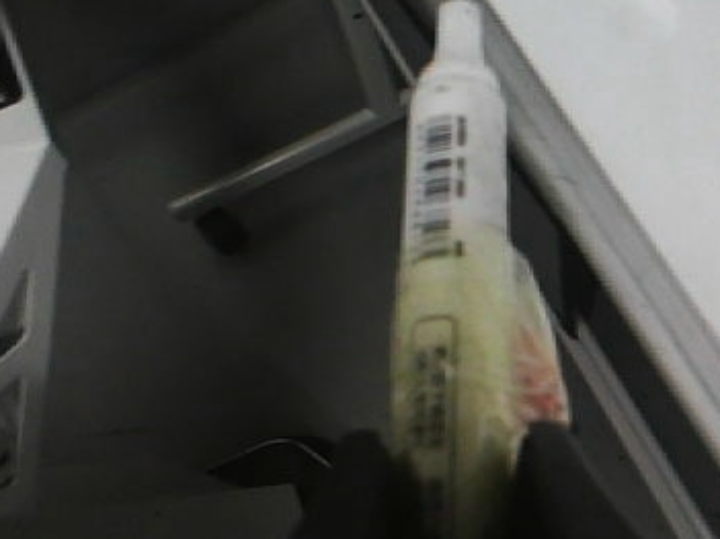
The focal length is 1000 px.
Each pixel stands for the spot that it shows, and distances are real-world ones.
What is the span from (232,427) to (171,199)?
327mm

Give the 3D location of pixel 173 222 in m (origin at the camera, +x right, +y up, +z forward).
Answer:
(-0.246, 0.063, 1.368)

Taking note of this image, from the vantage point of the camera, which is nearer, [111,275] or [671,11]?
[671,11]

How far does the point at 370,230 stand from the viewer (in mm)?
1295

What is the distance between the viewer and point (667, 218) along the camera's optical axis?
0.28m

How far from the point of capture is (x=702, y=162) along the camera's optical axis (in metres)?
0.27

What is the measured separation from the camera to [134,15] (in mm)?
1402

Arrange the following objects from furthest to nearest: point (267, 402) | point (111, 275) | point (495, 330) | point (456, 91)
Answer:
point (111, 275)
point (267, 402)
point (456, 91)
point (495, 330)

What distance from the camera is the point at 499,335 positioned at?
114mm

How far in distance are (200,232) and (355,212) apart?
20.9 centimetres

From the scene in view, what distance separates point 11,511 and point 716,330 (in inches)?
18.47

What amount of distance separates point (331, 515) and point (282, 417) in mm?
1168

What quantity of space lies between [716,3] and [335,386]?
100.8 centimetres

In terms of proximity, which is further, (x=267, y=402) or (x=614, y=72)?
(x=267, y=402)

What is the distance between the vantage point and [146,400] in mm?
1290

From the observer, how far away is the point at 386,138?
1318mm

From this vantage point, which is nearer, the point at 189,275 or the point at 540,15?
the point at 540,15

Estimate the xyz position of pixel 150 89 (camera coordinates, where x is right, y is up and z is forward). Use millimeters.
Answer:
(-293, 255, 1448)

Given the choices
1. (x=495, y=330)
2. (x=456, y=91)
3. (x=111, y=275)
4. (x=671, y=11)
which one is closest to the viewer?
(x=495, y=330)

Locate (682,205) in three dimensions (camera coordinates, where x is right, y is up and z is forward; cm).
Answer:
(9.2, 1.8, 27.9)

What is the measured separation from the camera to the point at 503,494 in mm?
103

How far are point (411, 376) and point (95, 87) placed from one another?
4.748 ft

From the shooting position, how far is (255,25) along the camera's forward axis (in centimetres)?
144.0
